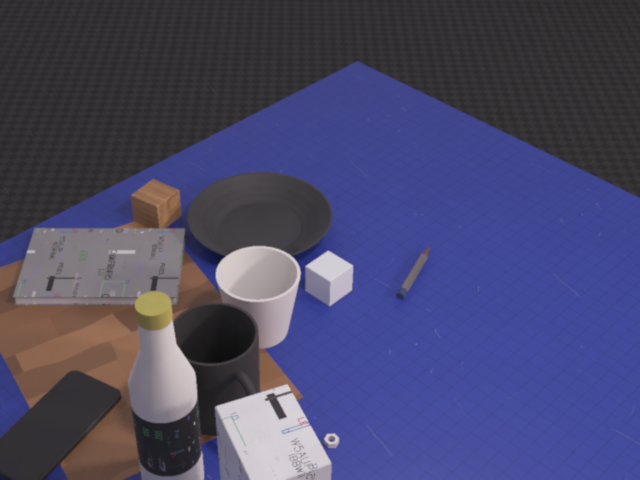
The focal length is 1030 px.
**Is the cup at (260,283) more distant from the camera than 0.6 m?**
yes

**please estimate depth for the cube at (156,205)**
about 1.27 m

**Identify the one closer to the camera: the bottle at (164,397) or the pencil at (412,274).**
the bottle

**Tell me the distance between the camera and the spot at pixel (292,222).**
about 1.31 m

